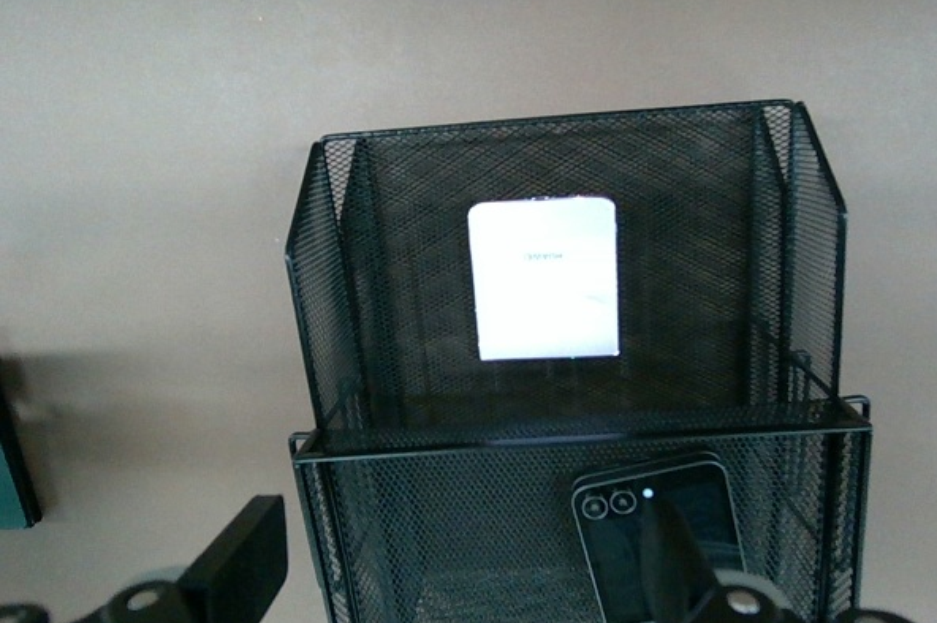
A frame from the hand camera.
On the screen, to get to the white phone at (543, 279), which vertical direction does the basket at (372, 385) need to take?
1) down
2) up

2

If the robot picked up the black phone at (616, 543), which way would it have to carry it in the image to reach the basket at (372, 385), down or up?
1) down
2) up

2

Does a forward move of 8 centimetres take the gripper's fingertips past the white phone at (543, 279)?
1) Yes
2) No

2

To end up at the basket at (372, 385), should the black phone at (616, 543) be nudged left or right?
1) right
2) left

2

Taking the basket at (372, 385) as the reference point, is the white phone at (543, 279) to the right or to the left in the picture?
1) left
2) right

2

